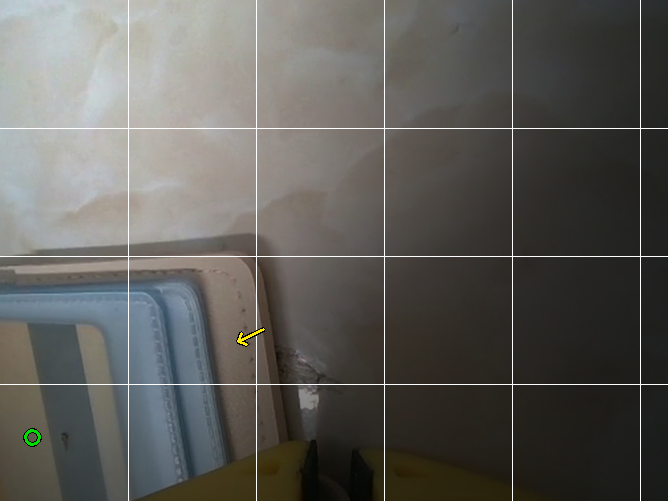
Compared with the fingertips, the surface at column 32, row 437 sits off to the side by 7 centimetres left.
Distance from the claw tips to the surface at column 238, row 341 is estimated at 3 centimetres.
